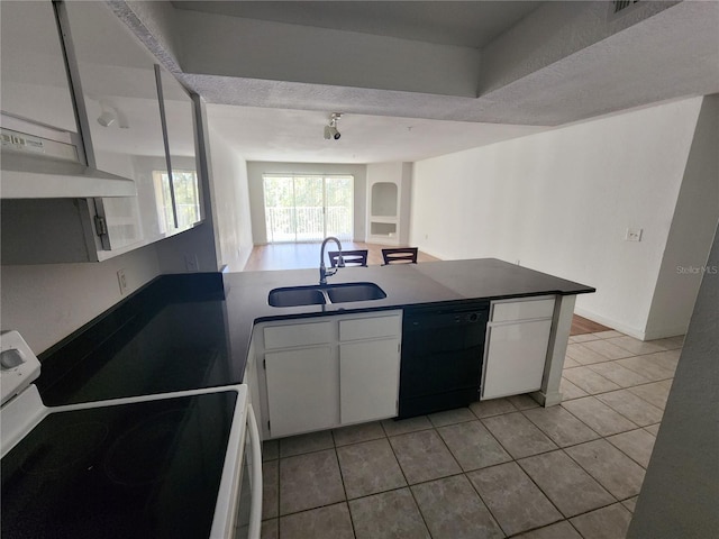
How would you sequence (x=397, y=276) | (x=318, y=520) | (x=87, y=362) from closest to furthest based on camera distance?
(x=87, y=362) < (x=318, y=520) < (x=397, y=276)

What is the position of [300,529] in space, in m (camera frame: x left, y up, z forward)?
(0.28, -1.21, 1.37)

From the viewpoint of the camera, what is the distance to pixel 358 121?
11.3 ft

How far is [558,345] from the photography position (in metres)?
2.07

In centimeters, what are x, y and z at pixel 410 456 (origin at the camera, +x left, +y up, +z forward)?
(-30, -111, 175)

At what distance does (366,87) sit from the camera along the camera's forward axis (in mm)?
1722

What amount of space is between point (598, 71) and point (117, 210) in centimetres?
226

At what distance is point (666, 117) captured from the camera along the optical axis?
2736 mm

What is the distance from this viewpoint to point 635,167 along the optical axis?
9.89 ft

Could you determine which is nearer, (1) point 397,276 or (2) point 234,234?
(1) point 397,276

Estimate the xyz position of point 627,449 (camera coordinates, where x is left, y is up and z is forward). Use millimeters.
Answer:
(-1651, -1111, 1808)

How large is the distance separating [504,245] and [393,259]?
2.55 meters

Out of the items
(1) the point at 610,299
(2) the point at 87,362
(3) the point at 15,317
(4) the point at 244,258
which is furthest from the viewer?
(4) the point at 244,258

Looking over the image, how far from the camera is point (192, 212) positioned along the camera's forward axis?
1.56 meters

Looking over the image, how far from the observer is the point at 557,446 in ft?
6.00

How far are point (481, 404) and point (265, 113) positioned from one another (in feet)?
11.4

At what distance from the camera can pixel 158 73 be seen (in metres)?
1.20

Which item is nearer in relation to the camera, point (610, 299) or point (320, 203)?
point (610, 299)

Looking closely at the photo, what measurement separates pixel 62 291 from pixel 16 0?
98cm

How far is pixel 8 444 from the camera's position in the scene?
0.76 m

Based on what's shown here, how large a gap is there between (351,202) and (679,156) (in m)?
7.13

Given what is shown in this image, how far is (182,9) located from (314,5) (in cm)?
66

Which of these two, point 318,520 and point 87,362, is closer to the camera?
point 87,362
